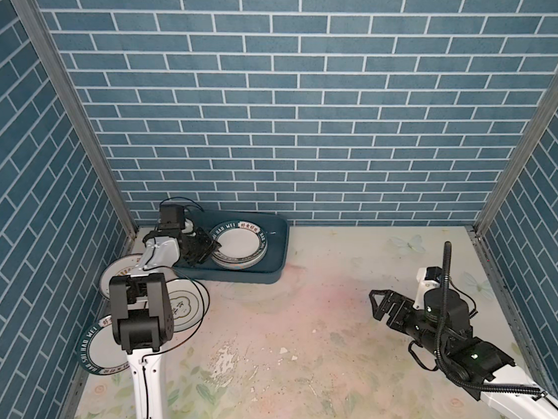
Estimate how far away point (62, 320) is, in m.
0.91
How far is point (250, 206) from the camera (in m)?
1.22
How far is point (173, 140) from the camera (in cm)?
103.8
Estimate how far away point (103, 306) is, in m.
1.11
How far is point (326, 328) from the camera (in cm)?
100.1
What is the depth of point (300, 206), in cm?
123.1
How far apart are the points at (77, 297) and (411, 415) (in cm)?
89.7
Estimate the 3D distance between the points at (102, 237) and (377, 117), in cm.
87.5
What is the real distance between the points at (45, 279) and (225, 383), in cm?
48.4
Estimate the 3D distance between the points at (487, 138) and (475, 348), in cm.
69.9
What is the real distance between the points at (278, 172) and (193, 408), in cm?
69.3
